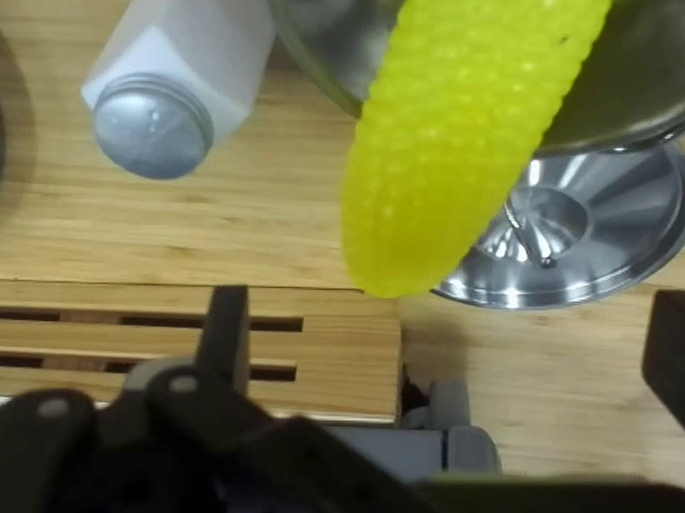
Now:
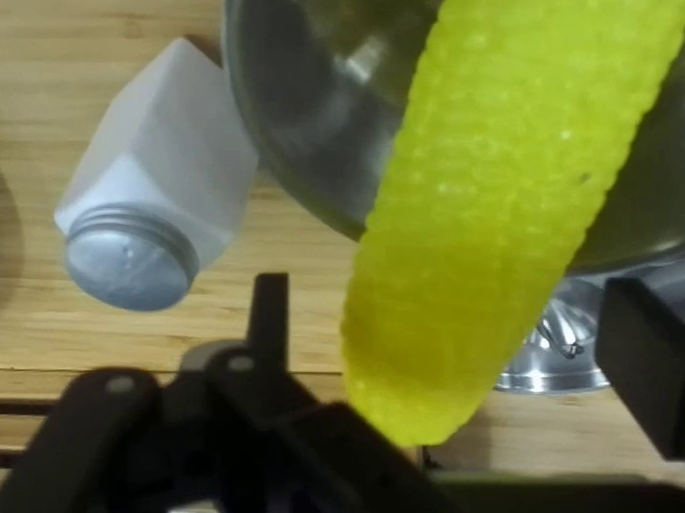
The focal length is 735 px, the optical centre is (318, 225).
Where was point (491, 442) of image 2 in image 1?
[467, 364]
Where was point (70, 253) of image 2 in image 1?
[97, 120]
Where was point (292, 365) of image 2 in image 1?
[285, 279]
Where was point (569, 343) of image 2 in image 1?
[544, 256]
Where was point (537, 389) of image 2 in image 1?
[511, 305]
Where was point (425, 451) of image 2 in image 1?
[405, 372]
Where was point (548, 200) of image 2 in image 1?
[531, 60]
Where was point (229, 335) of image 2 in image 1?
[227, 247]
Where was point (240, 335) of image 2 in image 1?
[237, 248]
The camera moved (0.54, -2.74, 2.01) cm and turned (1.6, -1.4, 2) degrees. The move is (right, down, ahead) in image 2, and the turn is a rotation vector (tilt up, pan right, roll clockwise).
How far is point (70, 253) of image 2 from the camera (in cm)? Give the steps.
Same point in image 1: (97, 120)
Lens distortion: small
With the camera's turn undone = (97, 120) rotated by (-1.6, 1.4, -2) degrees = (114, 149)
Disparity in y = 149 - 253 = -104 px
Pixels from centre = 149 - 225 = -76 px
Depth = (focal length · move down - pixels from centre · move ahead) / disparity = (735 · (-2.74) - (-76) · 2.01) / (-104) = (-2013.9 - (-152.76)) / (-104) = -1861.14 / (-104) = 17.9 cm
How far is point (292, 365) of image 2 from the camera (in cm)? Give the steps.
Same point in image 1: (285, 279)
Lens distortion: small
With the camera's turn undone = (285, 279) rotated by (-1.6, 1.4, -2) degrees = (305, 300)
Disparity in y = 300 - 365 = -65 px
Pixels from centre = 300 - 225 = 75 px
Depth = (focal length · move down - pixels from centre · move ahead) / disparity = (735 · (-2.74) - 75 · 2.01) / (-65) = (-2013.9 - 150.75) / (-65) = -2164.65 / (-65) = 33.3 cm
